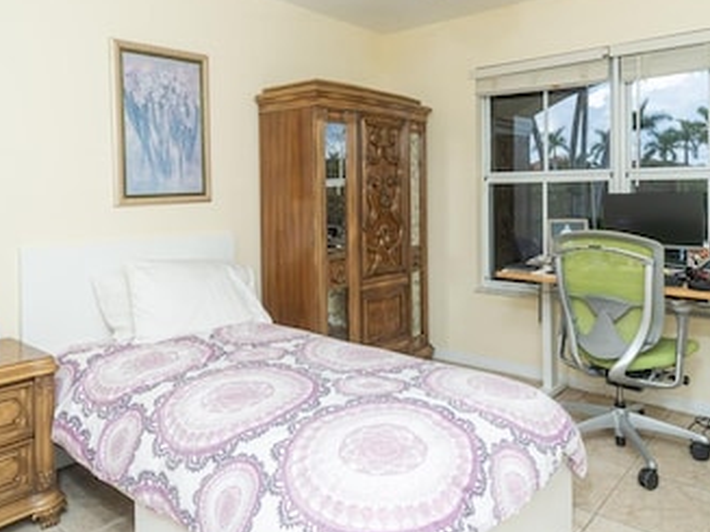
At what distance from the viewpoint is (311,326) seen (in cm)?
340

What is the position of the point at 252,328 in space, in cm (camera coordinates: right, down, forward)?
(-50, 29, 287)

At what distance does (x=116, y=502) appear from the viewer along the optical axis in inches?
101

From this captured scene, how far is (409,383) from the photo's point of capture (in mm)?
2084

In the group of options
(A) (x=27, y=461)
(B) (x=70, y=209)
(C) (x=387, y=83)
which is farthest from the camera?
(C) (x=387, y=83)

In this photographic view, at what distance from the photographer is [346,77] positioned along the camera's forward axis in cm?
410

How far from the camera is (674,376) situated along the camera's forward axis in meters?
2.71

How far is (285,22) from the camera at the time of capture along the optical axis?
11.8 feet

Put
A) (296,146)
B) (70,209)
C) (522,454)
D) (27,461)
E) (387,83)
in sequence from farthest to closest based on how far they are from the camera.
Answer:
(387,83)
(296,146)
(70,209)
(27,461)
(522,454)

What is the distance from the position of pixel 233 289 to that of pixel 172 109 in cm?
105

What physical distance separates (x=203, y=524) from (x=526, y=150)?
314cm

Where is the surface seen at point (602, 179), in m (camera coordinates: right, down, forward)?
(1.59, -0.58, 3.53)

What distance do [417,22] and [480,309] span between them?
2.20m

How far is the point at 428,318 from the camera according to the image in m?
4.30

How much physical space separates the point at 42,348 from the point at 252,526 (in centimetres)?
164

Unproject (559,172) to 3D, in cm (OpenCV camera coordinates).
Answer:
(138, -65, 372)

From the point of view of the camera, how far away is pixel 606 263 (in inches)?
102

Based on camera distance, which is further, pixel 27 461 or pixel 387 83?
pixel 387 83

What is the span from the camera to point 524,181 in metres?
3.89

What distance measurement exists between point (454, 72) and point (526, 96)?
1.84 feet

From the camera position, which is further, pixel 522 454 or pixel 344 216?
pixel 344 216

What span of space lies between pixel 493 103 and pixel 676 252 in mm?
1604
